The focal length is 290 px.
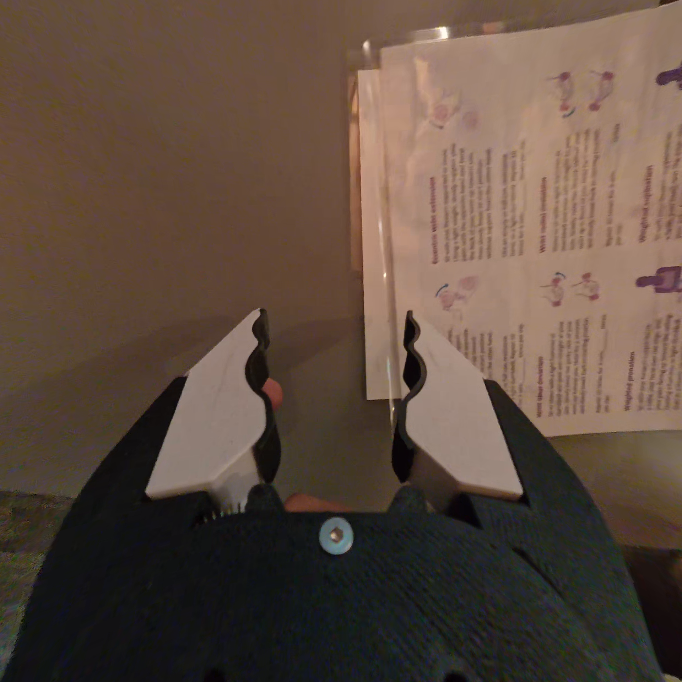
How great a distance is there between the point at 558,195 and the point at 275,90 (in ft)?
0.53

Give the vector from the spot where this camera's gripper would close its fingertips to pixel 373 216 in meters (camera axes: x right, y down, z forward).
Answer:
(0.018, -0.055, 0.008)

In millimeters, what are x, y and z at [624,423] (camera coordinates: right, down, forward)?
(175, 51, 177)

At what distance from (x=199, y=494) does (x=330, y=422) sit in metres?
0.12

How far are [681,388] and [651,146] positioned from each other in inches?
5.50

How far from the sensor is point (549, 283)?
6.47 inches

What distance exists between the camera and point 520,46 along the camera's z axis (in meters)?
0.14

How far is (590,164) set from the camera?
0.505ft

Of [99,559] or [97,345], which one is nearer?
[99,559]

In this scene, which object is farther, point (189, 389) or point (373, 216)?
point (373, 216)

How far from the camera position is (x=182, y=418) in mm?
77

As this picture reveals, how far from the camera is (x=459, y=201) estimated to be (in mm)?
158

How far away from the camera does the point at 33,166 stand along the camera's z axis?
157mm

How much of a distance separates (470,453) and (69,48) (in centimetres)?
25.9

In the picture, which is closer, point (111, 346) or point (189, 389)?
point (189, 389)

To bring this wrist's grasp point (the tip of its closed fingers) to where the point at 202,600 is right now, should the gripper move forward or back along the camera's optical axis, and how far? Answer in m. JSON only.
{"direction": "back", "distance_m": 0.110}

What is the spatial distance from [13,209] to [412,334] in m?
0.23

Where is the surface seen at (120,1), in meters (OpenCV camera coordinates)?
(-0.111, -0.171, 0.144)

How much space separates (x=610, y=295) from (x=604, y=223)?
1.59 inches

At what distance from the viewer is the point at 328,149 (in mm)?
155

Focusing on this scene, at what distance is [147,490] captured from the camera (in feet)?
0.20

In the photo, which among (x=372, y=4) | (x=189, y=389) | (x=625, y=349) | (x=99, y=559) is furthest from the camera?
(x=625, y=349)

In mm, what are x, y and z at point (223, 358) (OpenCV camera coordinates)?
(-41, 6, 99)

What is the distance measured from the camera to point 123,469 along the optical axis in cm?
6.5

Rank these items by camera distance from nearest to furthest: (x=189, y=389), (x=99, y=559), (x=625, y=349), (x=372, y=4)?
(x=99, y=559) < (x=189, y=389) < (x=372, y=4) < (x=625, y=349)

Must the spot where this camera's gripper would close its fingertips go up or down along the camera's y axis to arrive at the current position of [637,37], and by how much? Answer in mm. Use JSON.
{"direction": "up", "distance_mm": 138}

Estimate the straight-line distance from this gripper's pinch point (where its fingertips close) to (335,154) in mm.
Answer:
87
